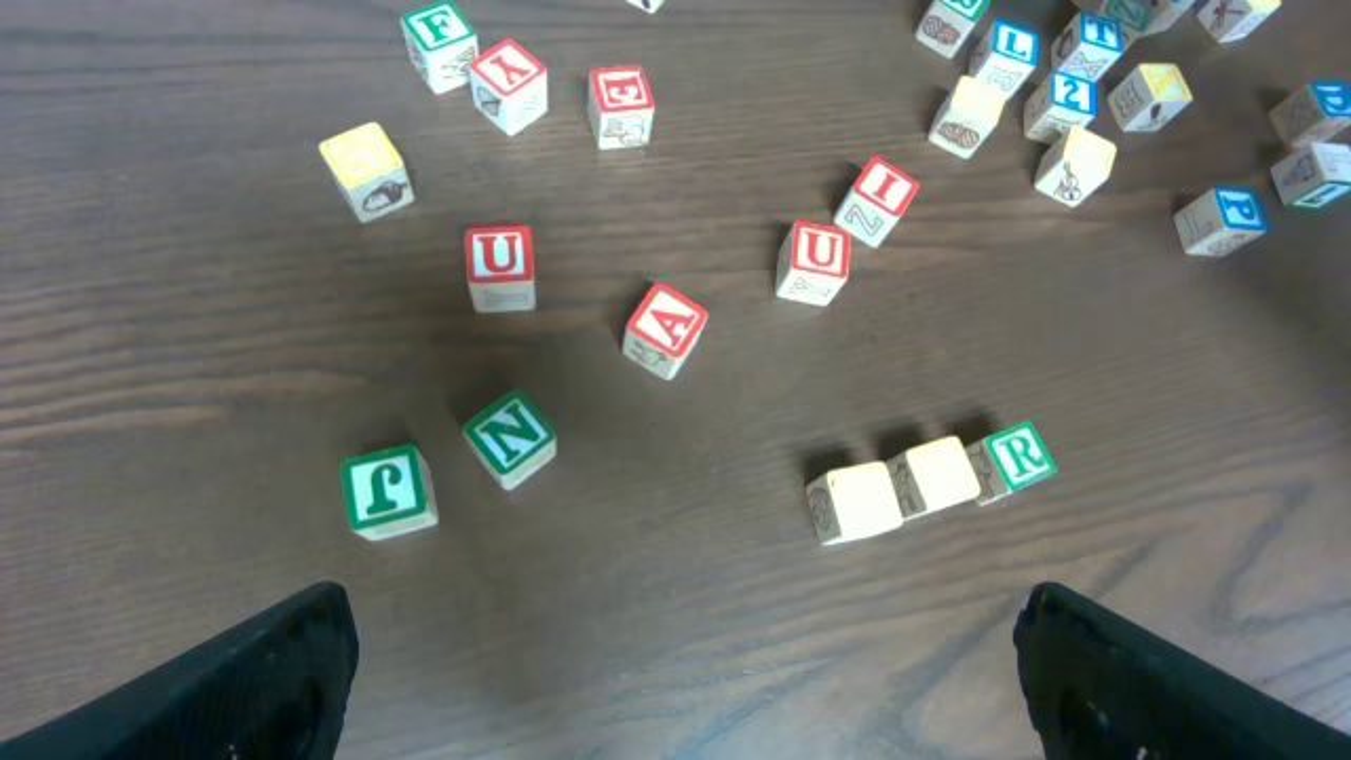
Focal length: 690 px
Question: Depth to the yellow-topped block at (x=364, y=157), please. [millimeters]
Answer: 324mm

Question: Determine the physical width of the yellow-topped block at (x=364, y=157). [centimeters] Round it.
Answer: 3cm

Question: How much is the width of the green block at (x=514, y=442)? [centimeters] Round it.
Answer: 3cm

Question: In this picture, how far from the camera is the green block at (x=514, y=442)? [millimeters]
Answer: 288mm

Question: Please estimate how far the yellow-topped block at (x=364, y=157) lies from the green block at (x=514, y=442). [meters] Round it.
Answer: 0.16m

